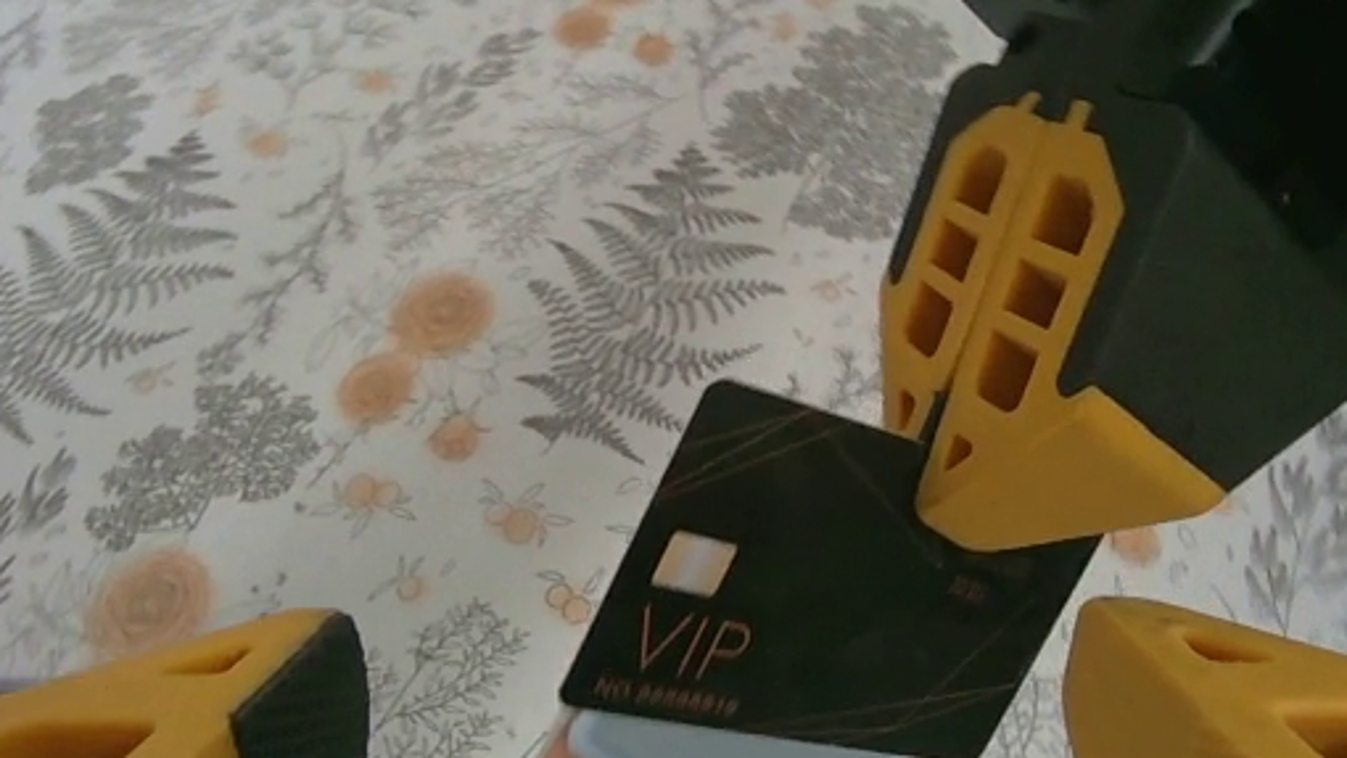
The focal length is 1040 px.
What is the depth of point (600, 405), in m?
0.40
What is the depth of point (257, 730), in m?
0.07
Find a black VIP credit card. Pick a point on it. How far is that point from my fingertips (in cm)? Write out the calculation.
Where the fingertips would meet: pixel (712, 657), depth ≈ 9.3 cm
Black VIP credit card: pixel (825, 587), depth ≈ 15.9 cm
Forward = object depth − fingertip depth = 15.9 − 9.3 = 6.6 cm
Right of the fingertips ≈ 1.9 cm
Down from the fingertips ≈ 1.4 cm
Straight-line distance = √(forward² + right² + down²) = √(6.6² + 1.9² + 1.4²) = 7.0 cm
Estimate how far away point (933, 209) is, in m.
0.17
